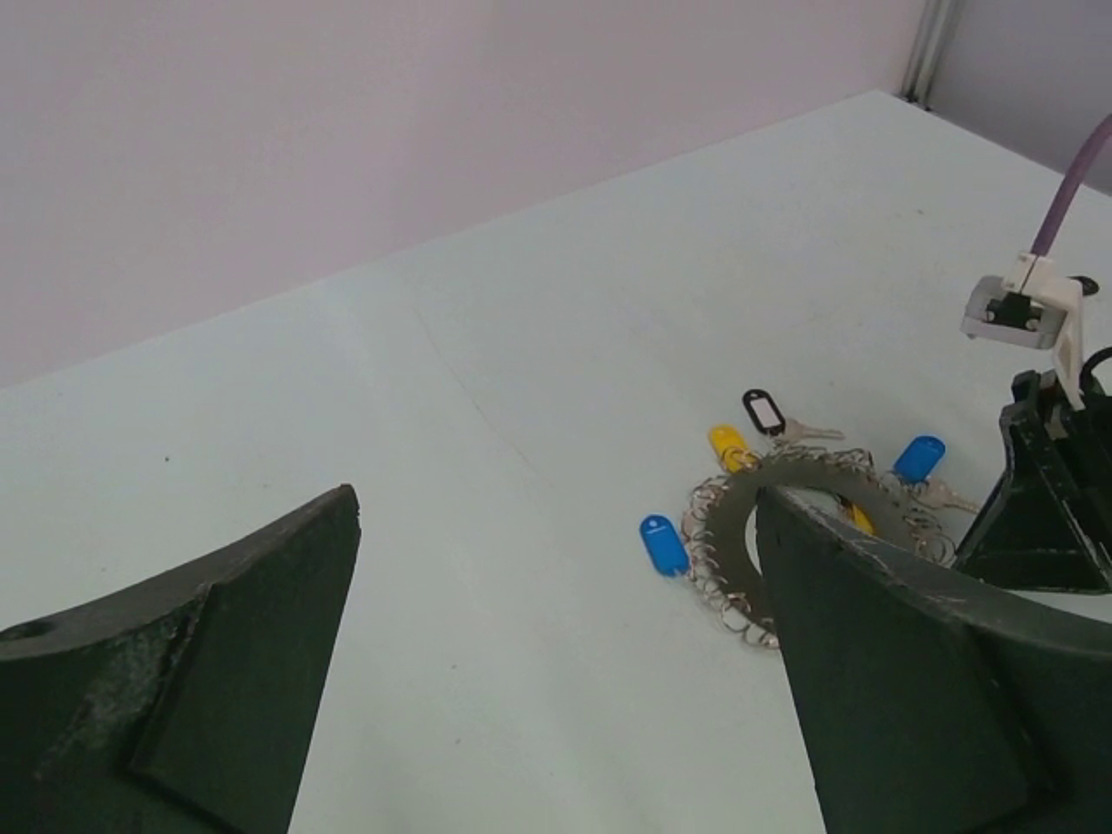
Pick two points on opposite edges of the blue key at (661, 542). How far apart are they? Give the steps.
True size ~ 4.5 cm
Edges: (648, 516), (678, 575)
Size in the image = sqrt((678 - 648)**2 + (575 - 516)**2) = 66 px
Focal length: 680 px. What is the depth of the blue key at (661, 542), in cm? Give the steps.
Distance = focal length * true size / size in the image = 680 * 4.5 / 66 = 46.4 cm
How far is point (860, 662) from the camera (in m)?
0.10
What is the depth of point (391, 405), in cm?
56.7
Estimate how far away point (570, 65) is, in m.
0.67
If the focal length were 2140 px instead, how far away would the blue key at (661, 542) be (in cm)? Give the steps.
Distance = focal length * true size / size in the image = 2140 * 4.5 / 66 = 145.9 cm
